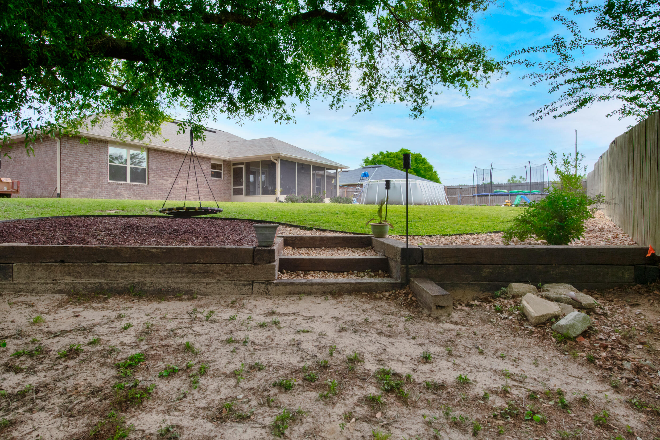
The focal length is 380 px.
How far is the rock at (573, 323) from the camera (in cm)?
289.0
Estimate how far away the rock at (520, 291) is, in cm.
393.0
